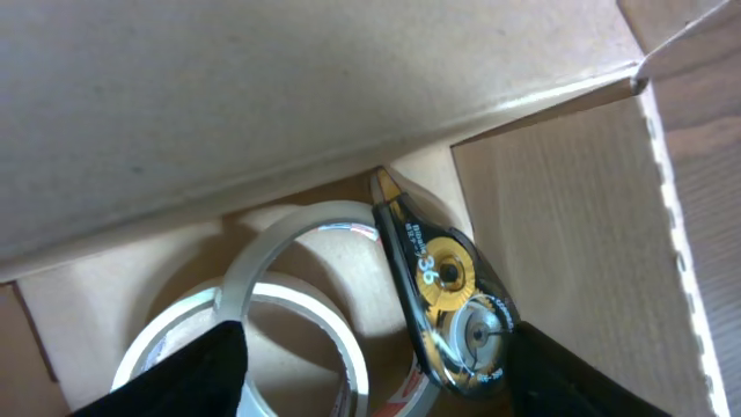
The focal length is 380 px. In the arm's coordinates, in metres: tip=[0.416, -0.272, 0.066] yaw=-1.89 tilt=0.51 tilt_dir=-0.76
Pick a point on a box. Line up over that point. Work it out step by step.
Box: pixel (315, 104)
Spot straight below the gripper: (332, 285)
Gap right in the image ≈ -0.016 m
Gap up in the image ≈ 0.053 m
Image right, in the arm's axes = (cos(yaw), sin(yaw)) = (cos(-1.89), sin(-1.89)) = (-0.314, -0.949)
Image up, in the arm's axes = (-sin(yaw), cos(yaw)) = (0.949, -0.314)
Move = gap right · image right + gap up · image up = -0.016 · (-0.314, -0.949) + 0.053 · (0.949, -0.314) = (0.055, -0.001) m
Goal = tip + move = (0.416, -0.272) + (0.055, -0.001) = (0.471, -0.273) m
Length of the move = √(0.055² + (-0.001)²) = 0.055 m
Already lined up (within 0.02 m)? 0.055 ≥ 0.02, so no
